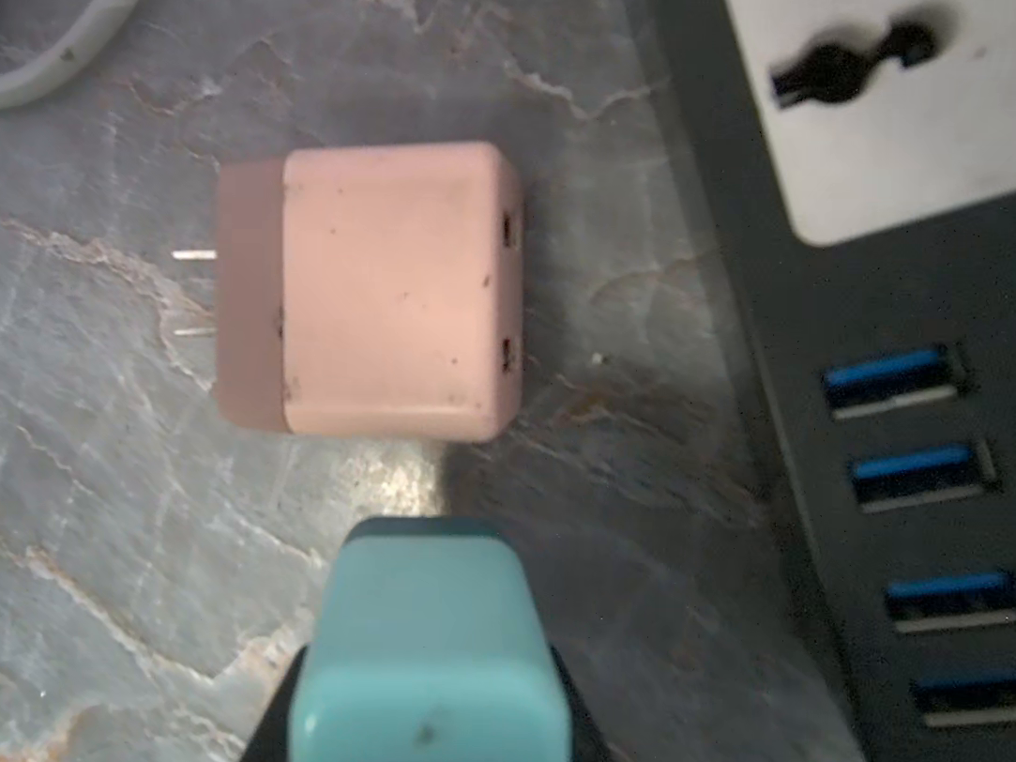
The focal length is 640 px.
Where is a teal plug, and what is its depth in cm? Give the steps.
Location: (427, 723)
Edge pixels: (290, 711), (568, 711)
Size in pixels = 568 - 290 = 278 px
Physical size ≈ 2.6 cm
Depth = focal length · physical size / size in pixels = 640 · 2.6 / 278 = 6.0 cm
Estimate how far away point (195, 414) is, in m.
0.135
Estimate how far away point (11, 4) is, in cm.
15.1
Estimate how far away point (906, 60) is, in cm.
6.6
